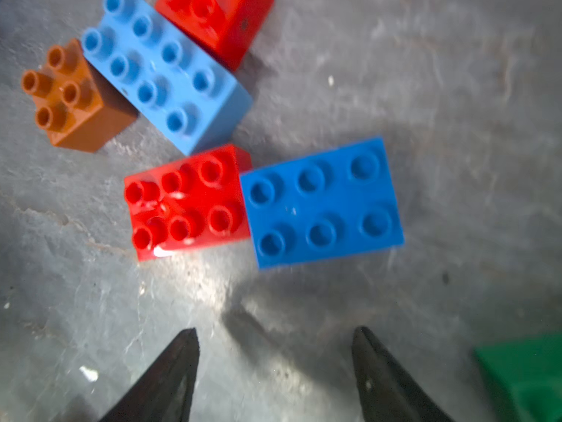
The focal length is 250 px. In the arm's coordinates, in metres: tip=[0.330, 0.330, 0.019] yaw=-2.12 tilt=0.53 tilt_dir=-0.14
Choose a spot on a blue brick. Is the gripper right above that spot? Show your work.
Blue brick: pixel (321, 203)
Where the gripper would land: (280, 329)
Offset right in the picture ≈ 0.017 m
Offset up in the picture ≈ 0.048 m
Picture right, in the arm's axes = (cos(yaw), sin(yaw)) = (cos(-2.12), sin(-2.12)) = (-0.522, -0.853)
Picture up, in the arm's axes = (-sin(yaw), cos(yaw)) = (0.853, -0.522)
Move = offset right × picture right + offset up × picture up = 0.017 × (-0.522, -0.853) + 0.048 × (0.853, -0.522) = (0.032, -0.040) m
New position = tip + move = (0.330, 0.330) + (0.032, -0.040) = (0.362, 0.290) m
Distance to move = √(0.032² + (-0.040)²) = 0.051 m
Lined up (within 0.02 m)? 0.051 ≥ 0.02, so no
